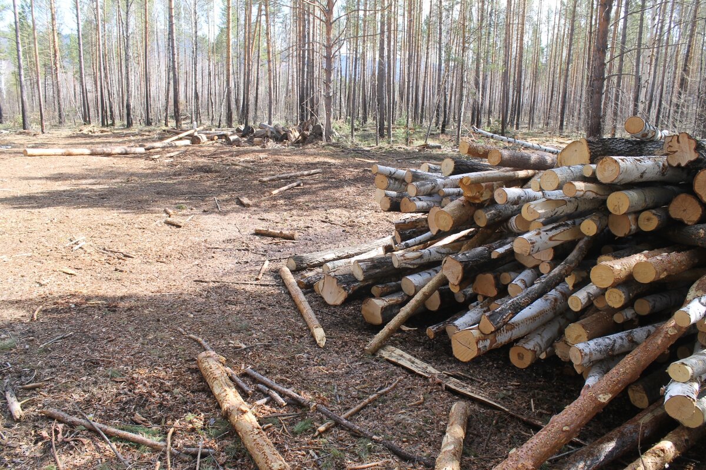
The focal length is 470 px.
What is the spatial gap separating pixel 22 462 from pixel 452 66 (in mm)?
22897

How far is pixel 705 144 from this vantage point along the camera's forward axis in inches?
139

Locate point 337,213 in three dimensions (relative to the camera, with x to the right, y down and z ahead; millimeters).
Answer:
(-284, -407, 8969)

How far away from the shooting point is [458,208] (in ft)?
13.5

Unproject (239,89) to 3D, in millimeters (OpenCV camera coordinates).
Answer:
(-7723, -9918, 32125)

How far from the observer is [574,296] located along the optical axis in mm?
3148

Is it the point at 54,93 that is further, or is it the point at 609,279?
the point at 54,93

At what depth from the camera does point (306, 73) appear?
21.9 meters

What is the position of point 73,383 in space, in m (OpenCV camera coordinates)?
(-1.94, 1.03, 3.29)

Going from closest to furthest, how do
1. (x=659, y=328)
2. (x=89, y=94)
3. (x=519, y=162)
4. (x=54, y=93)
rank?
(x=659, y=328) → (x=519, y=162) → (x=54, y=93) → (x=89, y=94)

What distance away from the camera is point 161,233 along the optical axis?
738 cm

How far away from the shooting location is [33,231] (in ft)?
23.1

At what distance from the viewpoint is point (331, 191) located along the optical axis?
10.6 metres

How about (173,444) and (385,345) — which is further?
(385,345)

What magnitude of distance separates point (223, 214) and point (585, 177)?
6.66 meters

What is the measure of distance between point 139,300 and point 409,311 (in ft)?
9.12

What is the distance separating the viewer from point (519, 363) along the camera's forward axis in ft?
11.5

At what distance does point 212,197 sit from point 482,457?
27.7ft

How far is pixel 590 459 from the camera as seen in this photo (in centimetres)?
246

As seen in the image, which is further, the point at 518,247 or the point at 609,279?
the point at 518,247

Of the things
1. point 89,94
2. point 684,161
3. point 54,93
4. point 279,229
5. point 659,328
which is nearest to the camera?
point 659,328

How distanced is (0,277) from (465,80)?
17036 millimetres

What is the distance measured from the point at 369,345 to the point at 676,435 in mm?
2146
